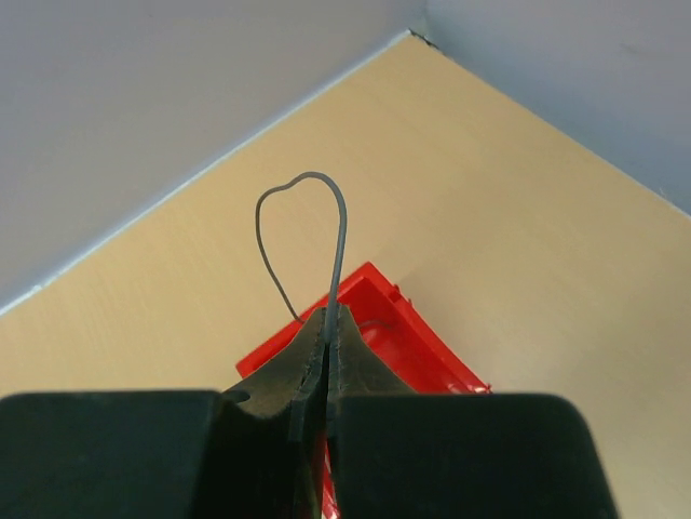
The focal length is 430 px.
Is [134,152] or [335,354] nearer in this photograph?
[335,354]

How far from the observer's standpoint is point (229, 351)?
0.383 meters

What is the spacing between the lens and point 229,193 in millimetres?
467

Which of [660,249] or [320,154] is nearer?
[660,249]

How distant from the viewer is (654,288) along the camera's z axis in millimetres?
333

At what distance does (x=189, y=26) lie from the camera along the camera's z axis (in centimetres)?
37.5

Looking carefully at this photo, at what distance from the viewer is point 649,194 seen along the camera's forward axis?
36.8cm

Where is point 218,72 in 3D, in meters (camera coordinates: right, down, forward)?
(-0.129, -0.189, 0.422)

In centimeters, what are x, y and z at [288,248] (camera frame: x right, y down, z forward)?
(-5.8, -1.4, 41.9)

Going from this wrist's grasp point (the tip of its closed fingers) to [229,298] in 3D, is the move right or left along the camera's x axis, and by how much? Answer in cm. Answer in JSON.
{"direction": "left", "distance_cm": 10.8}

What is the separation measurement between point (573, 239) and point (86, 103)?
0.439 m

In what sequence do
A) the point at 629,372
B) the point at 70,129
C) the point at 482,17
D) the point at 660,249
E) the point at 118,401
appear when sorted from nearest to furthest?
the point at 118,401
the point at 629,372
the point at 660,249
the point at 70,129
the point at 482,17

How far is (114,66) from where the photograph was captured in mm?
362

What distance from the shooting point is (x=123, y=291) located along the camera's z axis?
437mm

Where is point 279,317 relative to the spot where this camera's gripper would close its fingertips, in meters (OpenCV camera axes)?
(-0.057, 0.031, 0.239)

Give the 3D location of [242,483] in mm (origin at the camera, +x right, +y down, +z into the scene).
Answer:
(-10, 21, 40)

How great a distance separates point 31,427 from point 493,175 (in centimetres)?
42.1

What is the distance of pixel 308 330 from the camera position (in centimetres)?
12.0

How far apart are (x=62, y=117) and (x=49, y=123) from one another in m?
0.012

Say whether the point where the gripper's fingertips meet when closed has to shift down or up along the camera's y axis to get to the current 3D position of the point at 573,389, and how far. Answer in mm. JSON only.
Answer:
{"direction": "down", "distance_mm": 75}

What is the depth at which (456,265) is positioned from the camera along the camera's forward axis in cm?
37.5

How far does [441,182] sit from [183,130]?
0.271 metres

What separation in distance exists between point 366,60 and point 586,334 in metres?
0.391

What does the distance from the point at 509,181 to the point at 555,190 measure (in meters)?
0.042

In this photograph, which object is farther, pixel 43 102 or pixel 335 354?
pixel 43 102

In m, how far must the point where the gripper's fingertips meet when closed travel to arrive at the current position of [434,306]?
0.228

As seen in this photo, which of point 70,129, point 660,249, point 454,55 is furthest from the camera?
point 454,55
